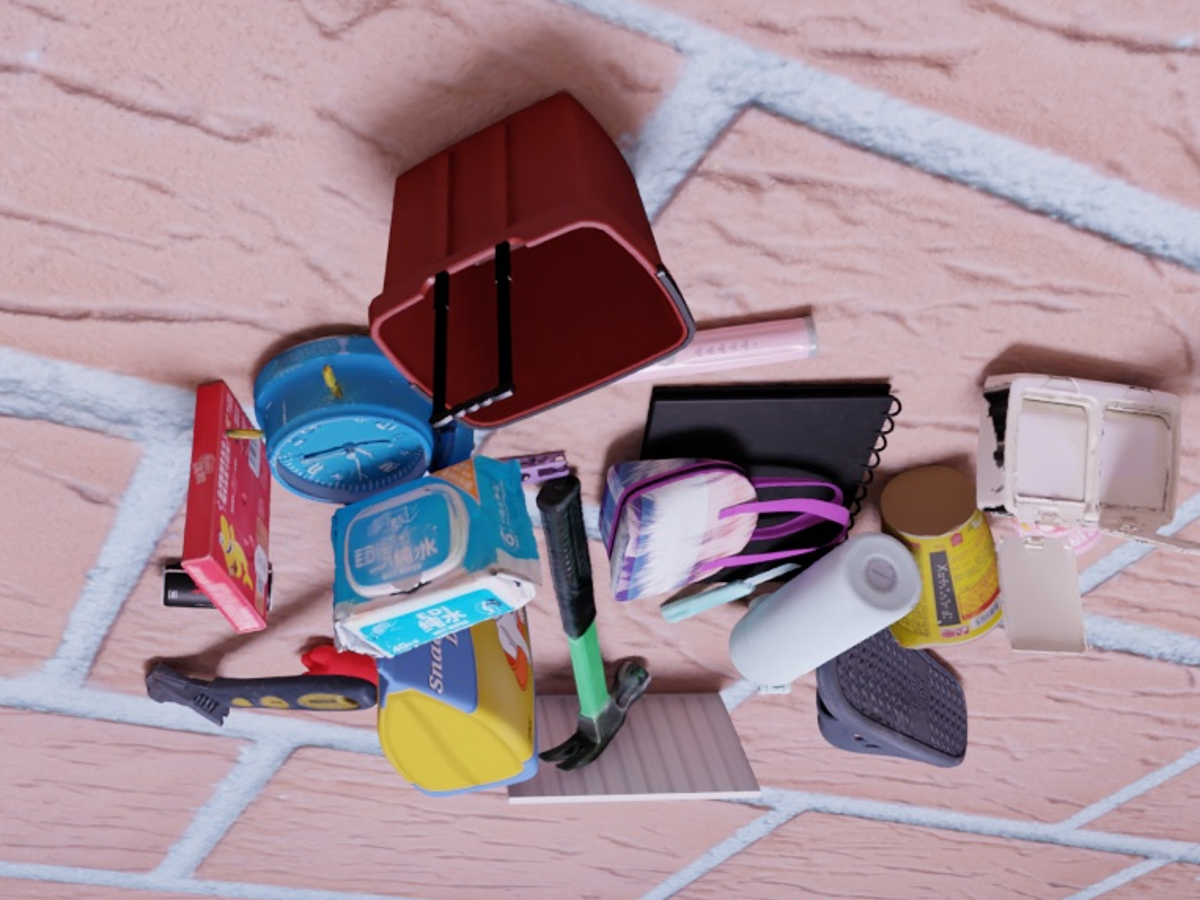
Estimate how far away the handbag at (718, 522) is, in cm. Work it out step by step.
Edge pixels: (603, 536), (841, 489)
Actual span ≈ 16.9 cm
Span in the image = √((841 − 603)² + (536 − 489)²) = 243 px
Focal length ≈ 1440 px
Distance = focal length × actual span ÷ span in the image = 1440 × 16.9 ÷ 243 = 100.1 cm
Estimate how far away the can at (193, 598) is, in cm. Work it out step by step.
Edge pixels: (163, 581), (270, 588)
Actual span ≈ 8.0 cm
Span in the image = √((270 − 163)² + (588 − 581)²) = 107 px
Distance = focal length × actual span ÷ span in the image = 1440 × 8.0 ÷ 107 = 107.7 cm
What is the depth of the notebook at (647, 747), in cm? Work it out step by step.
Edge pixels: (507, 790), (759, 785)
Actual span ≈ 21.6 cm
Span in the image = √((759 − 507)² + (790 − 785)²) = 252 px
Distance = focal length × actual span ÷ span in the image = 1440 × 21.6 ÷ 252 = 123.4 cm
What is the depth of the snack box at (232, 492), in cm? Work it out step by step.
Edge pixels: (228, 386), (225, 618)
Actual span ≈ 14.5 cm
Span in the image = √((228 − 225)² + (618 − 386)²) = 232 px
Distance = focal length × actual span ÷ span in the image = 1440 × 14.5 ÷ 232 = 90.0 cm
